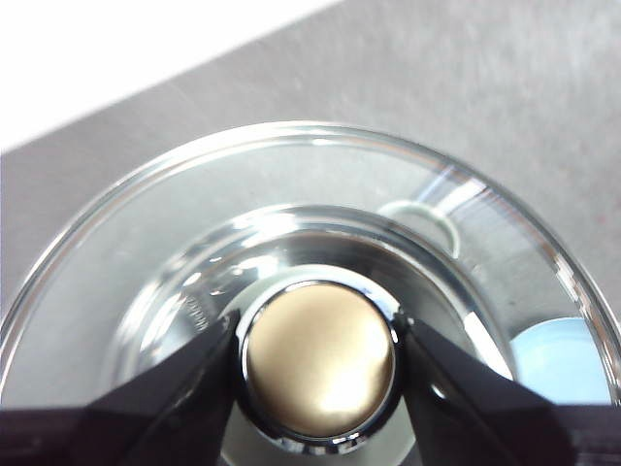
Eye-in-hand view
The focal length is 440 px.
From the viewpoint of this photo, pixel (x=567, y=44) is 0.676 metres away.
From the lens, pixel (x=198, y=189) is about 0.485 metres away.
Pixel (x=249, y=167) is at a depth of 0.502 metres.
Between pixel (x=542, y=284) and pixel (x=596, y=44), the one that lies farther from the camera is pixel (x=596, y=44).
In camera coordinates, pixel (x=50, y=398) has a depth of 0.395 metres.
